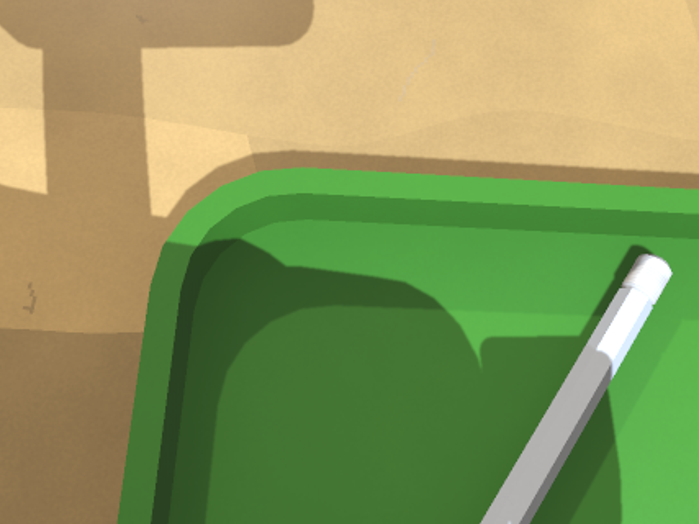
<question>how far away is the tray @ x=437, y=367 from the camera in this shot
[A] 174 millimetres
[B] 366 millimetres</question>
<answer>[A] 174 millimetres</answer>
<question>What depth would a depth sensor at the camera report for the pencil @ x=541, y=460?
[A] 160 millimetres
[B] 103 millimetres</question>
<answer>[A] 160 millimetres</answer>
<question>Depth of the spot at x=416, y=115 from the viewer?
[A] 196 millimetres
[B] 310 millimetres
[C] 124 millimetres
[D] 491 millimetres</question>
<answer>[A] 196 millimetres</answer>
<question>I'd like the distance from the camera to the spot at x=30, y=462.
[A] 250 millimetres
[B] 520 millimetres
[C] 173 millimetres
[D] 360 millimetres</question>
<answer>[C] 173 millimetres</answer>
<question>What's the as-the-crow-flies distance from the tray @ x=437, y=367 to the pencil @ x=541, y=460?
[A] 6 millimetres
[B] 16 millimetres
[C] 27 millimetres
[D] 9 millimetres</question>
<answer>[C] 27 millimetres</answer>
